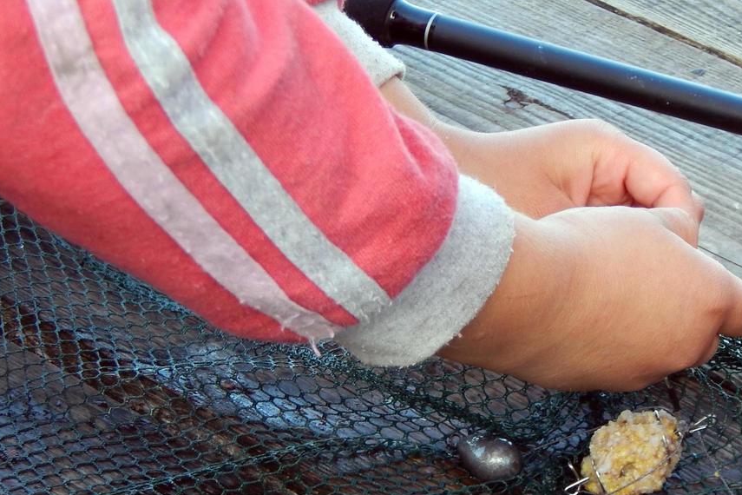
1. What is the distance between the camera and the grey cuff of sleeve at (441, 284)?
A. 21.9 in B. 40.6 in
A.
